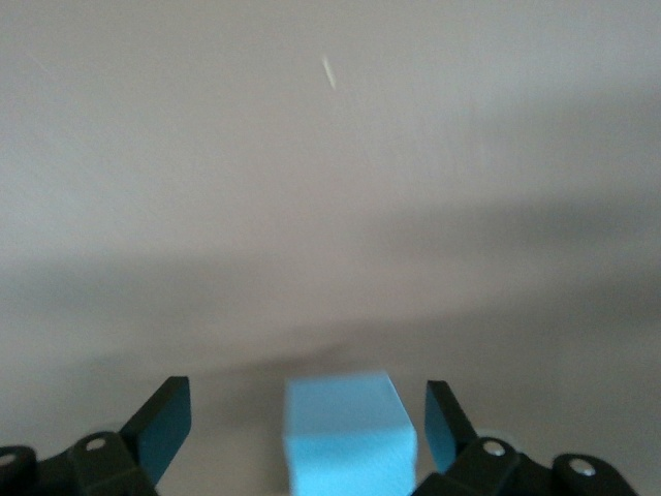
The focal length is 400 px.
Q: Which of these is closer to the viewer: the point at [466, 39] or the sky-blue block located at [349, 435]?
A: The sky-blue block located at [349, 435]
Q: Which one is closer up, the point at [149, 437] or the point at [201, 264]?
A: The point at [149, 437]
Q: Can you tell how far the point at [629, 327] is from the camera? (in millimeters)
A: About 241 millimetres
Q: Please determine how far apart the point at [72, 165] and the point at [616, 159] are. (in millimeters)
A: About 303 millimetres
